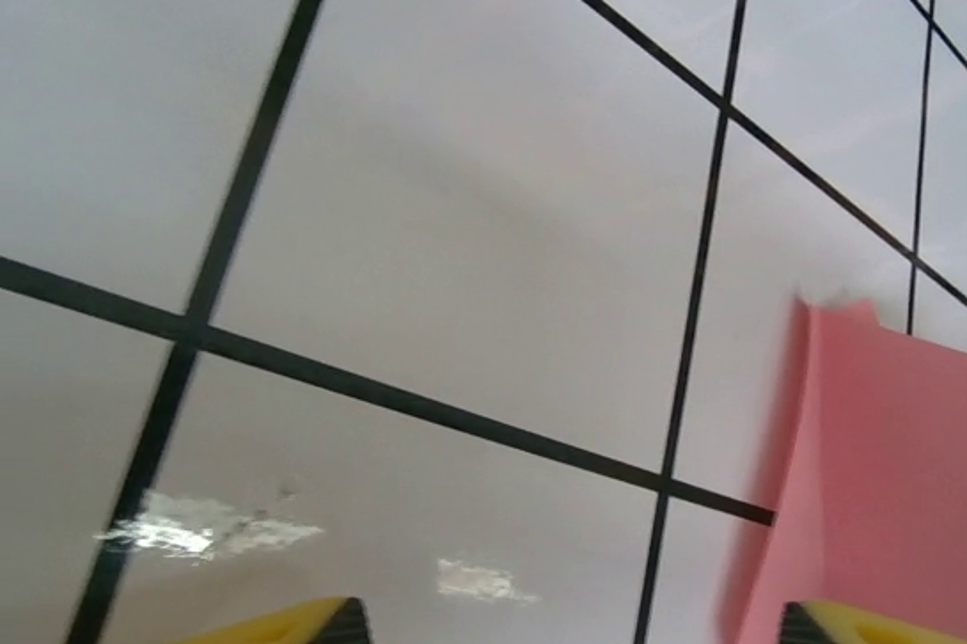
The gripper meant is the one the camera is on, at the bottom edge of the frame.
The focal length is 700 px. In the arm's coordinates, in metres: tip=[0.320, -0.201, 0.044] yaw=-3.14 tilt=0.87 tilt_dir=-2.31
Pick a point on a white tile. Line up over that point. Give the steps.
White tile: at (139, 52)
Where the gripper would land: (441, 595)
Gap right in the picture ≈ -0.052 m
Gap up in the picture ≈ 0.081 m
Picture right, in the arm's axes = (cos(yaw), sin(yaw)) = (cos(-3.14), sin(-3.14)) = (-1.000, -0.002)
Picture up, in the arm's axes = (-sin(yaw), cos(yaw)) = (0.002, -1.000)
Move = gap right × picture right + gap up × picture up = -0.052 × (-1.000, -0.002) + 0.081 × (0.002, -1.000) = (0.052, -0.081) m
Goal = tip + move = (0.320, -0.201) + (0.052, -0.081) = (0.372, -0.282) m
Distance to move = √(0.052² + (-0.081)²) = 0.096 m
Lined up to begin with (within 0.02 m)? 0.096 ≥ 0.02, so no
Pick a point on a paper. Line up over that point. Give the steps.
Paper: at (960, 486)
Where the gripper would land: (441, 595)
Gap right in the picture ≈ 0.143 m
Gap up in the picture ≈ 0.018 m
Picture right, in the arm's axes = (cos(yaw), sin(yaw)) = (cos(-3.14), sin(-3.14)) = (-1.000, -0.002)
Picture up, in the arm's axes = (-sin(yaw), cos(yaw)) = (0.002, -1.000)
Move = gap right × picture right + gap up × picture up = 0.143 × (-1.000, -0.002) + 0.018 × (0.002, -1.000) = (-0.143, -0.018) m
Goal = tip + move = (0.320, -0.201) + (-0.143, -0.018) = (0.177, -0.219) m
Distance to move = √((-0.143)² + (-0.018)²) = 0.144 m
Lined up to begin with (within 0.02 m)? 0.144 ≥ 0.02, so no
